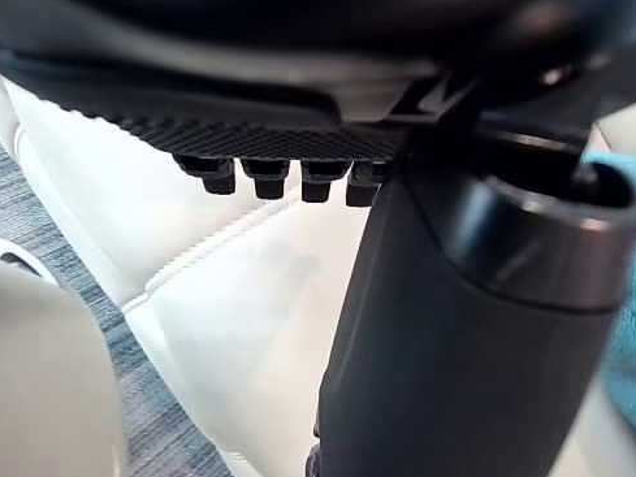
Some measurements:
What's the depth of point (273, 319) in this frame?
around 23.5 cm
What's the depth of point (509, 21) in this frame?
around 4.2 cm
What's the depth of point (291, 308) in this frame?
around 23.6 cm
